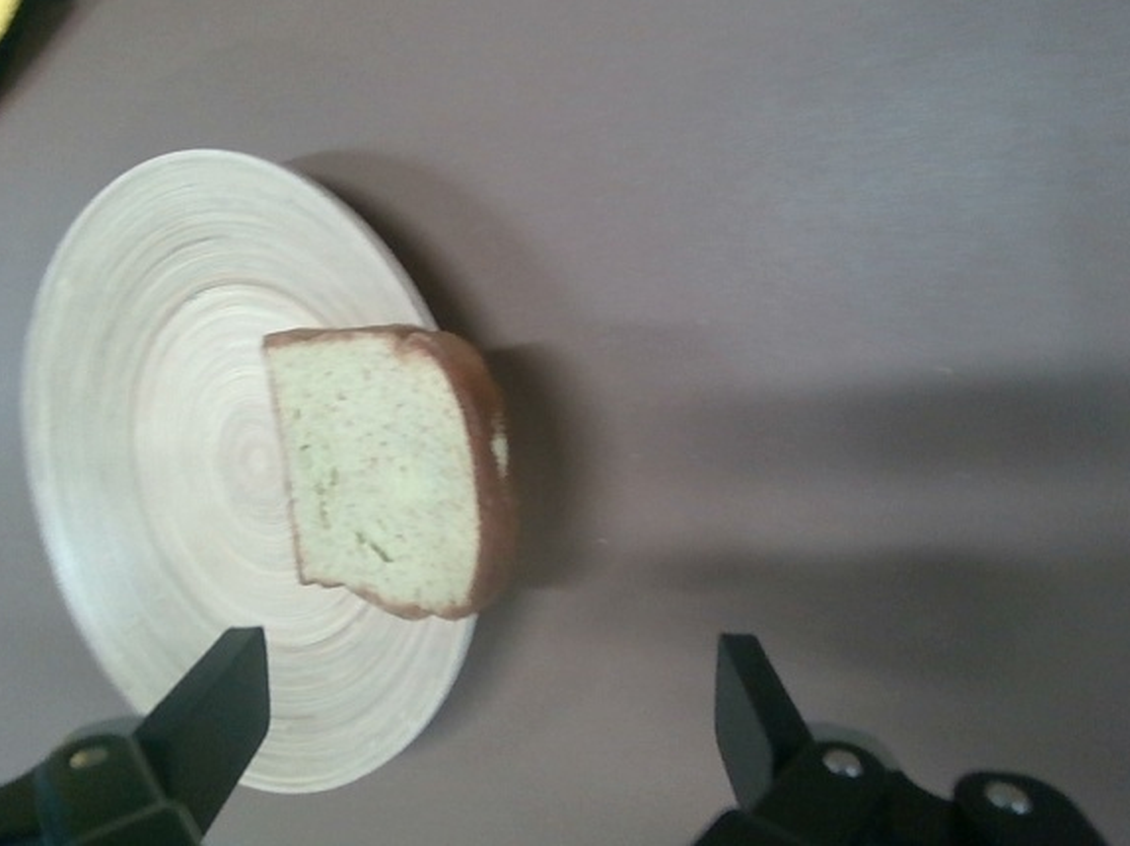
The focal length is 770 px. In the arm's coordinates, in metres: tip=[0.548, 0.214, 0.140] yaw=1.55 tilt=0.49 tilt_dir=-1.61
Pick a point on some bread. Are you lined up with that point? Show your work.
Bread: at (387, 472)
Going straight down, the gripper lands at: (693, 497)
Offset right in the picture ≈ -0.099 m
Offset up in the picture ≈ 0.012 m
Picture right, in the arm's axes = (cos(yaw), sin(yaw)) = (cos(1.55), sin(1.55)) = (0.021, 1.000)
Picture up, in the arm's axes = (-sin(yaw), cos(yaw)) = (-1.000, 0.021)
Move = offset right · picture right + offset up · picture up = -0.099 · (0.021, 1.000) + 0.012 · (-1.000, 0.021) = (-0.014, -0.099) m
Target = tip + move = (0.548, 0.214) + (-0.014, -0.099) = (0.534, 0.115) m
Length of the move = √((-0.014)² + (-0.099)²) = 0.100 m
Lined up (within 0.02 m)? 0.100 ≥ 0.02, so no
